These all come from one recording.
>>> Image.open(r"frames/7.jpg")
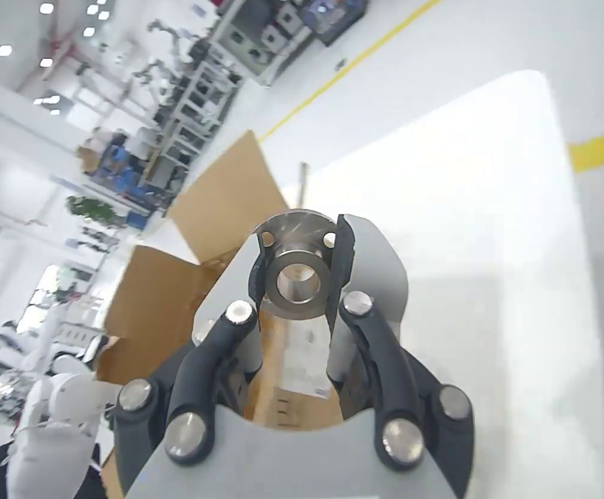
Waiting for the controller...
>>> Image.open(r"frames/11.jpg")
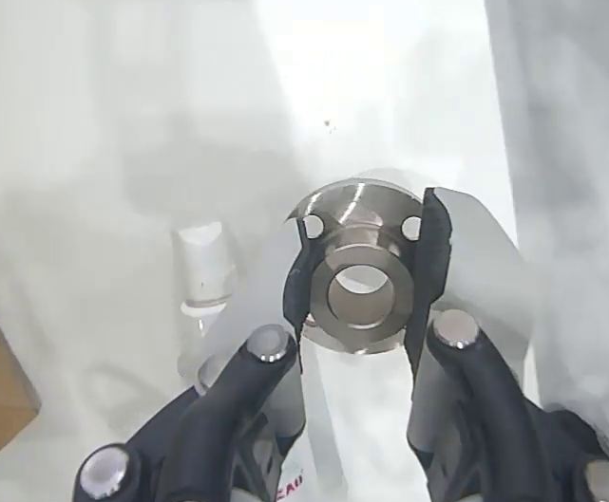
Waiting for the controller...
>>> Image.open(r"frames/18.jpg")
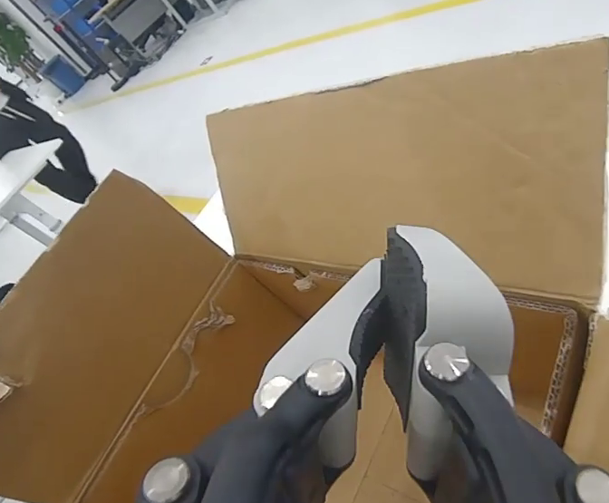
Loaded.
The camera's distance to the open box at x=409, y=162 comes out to 24 cm.
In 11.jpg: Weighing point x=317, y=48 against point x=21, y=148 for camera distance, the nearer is point x=317, y=48.
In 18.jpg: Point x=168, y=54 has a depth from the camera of 483 cm.
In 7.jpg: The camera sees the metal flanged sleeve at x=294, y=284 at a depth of 13 cm.
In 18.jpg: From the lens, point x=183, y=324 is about 38 cm away.
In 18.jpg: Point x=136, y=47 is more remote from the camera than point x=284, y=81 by 241 cm.
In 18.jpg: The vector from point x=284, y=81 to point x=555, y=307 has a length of 275 cm.
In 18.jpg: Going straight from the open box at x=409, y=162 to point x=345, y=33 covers 269 cm.
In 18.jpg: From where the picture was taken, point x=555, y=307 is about 20 cm away.
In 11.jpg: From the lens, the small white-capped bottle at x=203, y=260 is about 18 cm away.
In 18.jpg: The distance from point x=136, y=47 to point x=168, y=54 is 55 cm.
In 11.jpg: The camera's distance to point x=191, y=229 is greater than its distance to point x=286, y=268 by 7 cm.
